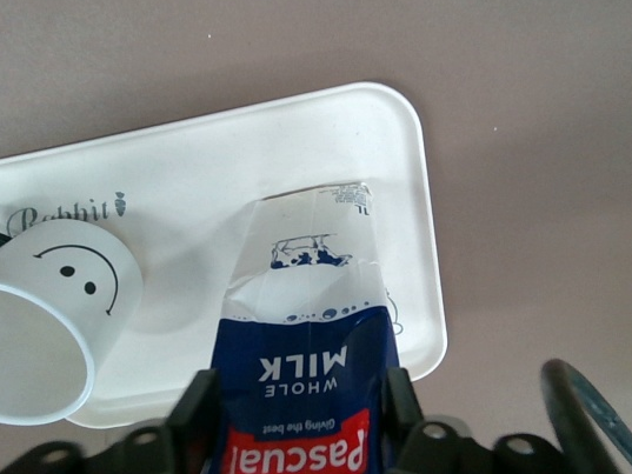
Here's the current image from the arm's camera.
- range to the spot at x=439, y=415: 0.37 metres
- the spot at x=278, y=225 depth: 0.25 metres
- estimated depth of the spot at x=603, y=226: 0.29 metres
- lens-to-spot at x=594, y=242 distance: 0.30 metres
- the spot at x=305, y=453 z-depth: 0.14 metres
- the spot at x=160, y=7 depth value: 0.24 metres
